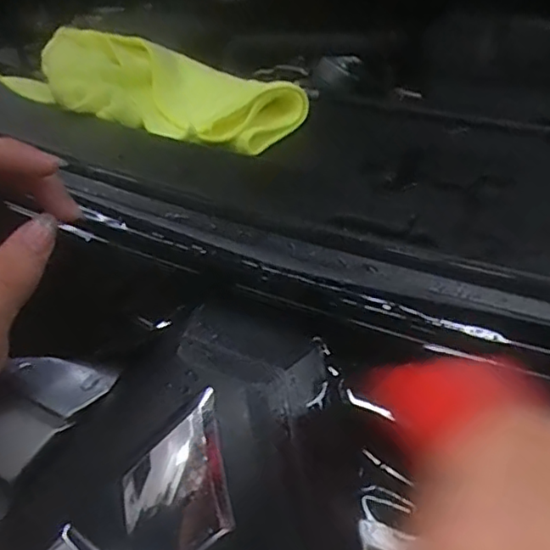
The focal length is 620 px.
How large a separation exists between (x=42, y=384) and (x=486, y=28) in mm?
674

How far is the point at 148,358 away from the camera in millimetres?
279

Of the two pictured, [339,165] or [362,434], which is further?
[339,165]

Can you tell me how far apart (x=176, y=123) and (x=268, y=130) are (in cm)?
8.2

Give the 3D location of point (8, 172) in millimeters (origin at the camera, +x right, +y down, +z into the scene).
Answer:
(-115, -44, 264)

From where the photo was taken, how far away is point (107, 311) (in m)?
0.297

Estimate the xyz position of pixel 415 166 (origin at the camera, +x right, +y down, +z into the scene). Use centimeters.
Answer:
(10.2, -7.9, 45.4)

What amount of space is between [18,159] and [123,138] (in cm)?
18.0

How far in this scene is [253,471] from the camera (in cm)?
24.3

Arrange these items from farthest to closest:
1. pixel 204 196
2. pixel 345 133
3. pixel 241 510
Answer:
pixel 345 133, pixel 204 196, pixel 241 510

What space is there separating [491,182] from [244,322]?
0.228 metres

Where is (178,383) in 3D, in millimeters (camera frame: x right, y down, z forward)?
(-40, 45, 254)

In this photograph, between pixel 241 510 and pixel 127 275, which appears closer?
pixel 241 510

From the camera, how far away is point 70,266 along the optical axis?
0.932 ft

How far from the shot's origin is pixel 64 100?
0.483 meters

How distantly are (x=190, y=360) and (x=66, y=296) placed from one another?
0.221 ft

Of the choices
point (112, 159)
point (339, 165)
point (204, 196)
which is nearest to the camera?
point (204, 196)

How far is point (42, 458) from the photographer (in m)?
0.296

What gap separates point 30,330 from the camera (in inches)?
11.21

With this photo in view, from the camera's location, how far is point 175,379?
25.7cm

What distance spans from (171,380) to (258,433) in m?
0.044

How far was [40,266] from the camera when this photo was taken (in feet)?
0.910

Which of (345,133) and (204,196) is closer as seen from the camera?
(204,196)
